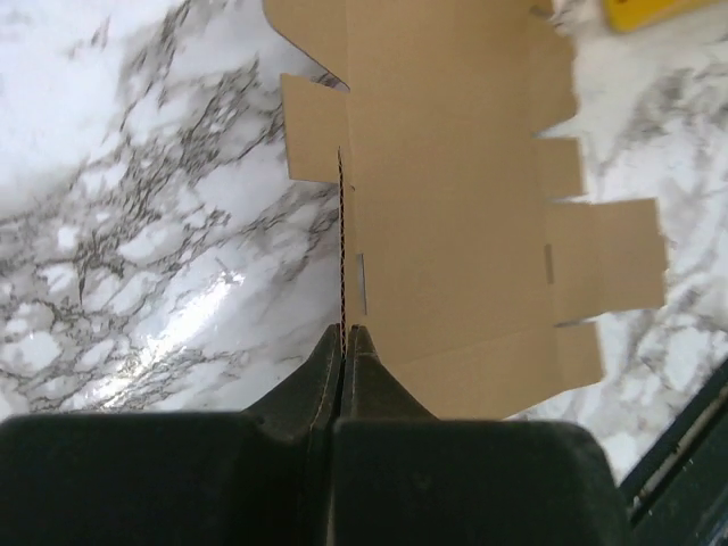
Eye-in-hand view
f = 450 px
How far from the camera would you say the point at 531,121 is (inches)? Approx. 12.3 inches
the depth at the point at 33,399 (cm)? Approx. 26.0 centimeters
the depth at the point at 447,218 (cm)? Approx. 26.4 centimeters
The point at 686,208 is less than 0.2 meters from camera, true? No
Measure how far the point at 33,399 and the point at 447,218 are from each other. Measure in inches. Approx. 10.5 inches
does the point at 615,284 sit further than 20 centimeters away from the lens Yes
